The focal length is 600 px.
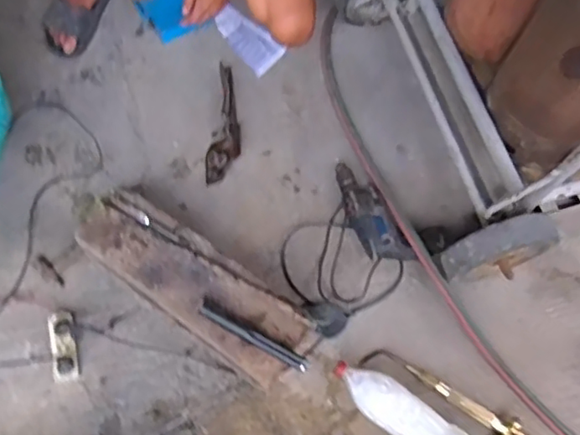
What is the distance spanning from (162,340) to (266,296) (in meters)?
0.293

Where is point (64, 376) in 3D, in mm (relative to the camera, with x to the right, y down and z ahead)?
(-474, 334, 1248)

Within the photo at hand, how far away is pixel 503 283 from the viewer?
4.428 ft

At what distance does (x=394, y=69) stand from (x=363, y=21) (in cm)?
15.1

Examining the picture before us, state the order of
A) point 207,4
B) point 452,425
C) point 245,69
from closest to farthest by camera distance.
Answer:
point 452,425
point 207,4
point 245,69

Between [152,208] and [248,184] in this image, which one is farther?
[248,184]

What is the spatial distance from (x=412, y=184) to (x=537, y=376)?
1.676 ft

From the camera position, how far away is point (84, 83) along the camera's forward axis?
152.3cm

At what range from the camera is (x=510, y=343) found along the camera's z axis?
1.326 metres

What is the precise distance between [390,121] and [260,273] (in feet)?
1.707

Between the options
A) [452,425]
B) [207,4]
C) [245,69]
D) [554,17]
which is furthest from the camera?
[245,69]

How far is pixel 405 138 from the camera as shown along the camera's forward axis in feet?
4.939

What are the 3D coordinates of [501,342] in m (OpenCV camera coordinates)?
(0.463, 0.273, 1.323)

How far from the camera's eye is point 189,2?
1360 mm

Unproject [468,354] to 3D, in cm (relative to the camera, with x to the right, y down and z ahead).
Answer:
(38.7, 29.6, 130.7)

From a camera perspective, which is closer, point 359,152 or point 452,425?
point 452,425

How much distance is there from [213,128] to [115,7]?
0.487m

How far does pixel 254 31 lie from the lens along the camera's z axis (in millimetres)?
1638

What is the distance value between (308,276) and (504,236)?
437mm

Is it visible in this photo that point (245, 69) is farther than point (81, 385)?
Yes

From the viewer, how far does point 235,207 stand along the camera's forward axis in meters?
1.408

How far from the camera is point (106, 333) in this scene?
1.261 metres

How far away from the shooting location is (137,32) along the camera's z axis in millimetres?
1622
